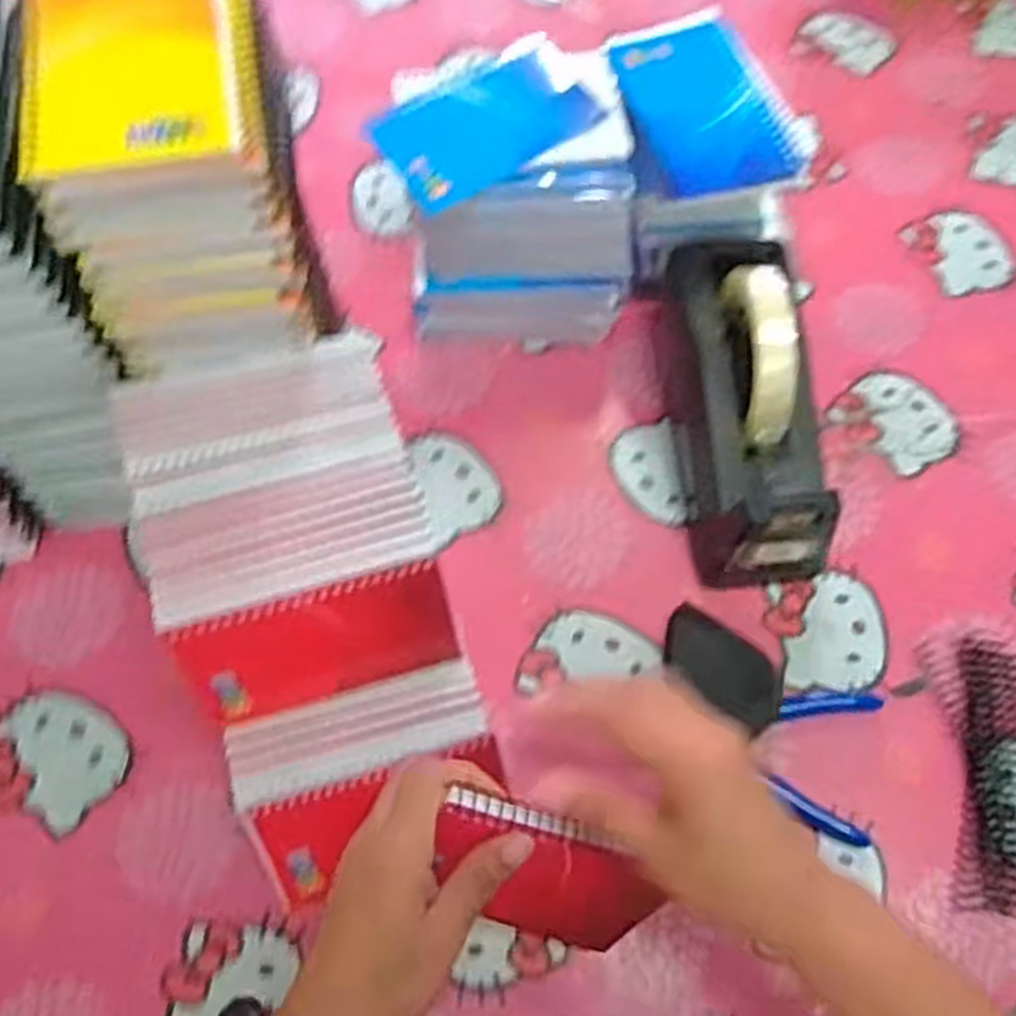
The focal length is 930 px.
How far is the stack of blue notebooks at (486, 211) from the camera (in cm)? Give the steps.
Opposite edges: (529, 38), (529, 348)
Real size ≈ 20.8 cm
Size in the image = 348 − 38 = 310 px
Depth = focal length × real size ÷ size in the image = 930 × 20.8 ÷ 310 = 62.4 cm
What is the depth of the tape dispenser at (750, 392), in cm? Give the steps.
Opposite edges: (722, 240), (775, 584)
Real size ≈ 21.6 cm
Size in the image = √((775 − 722)² + (584 − 240)²) = 348 px
Depth = focal length × real size ÷ size in the image = 930 × 21.6 ÷ 348 = 57.7 cm
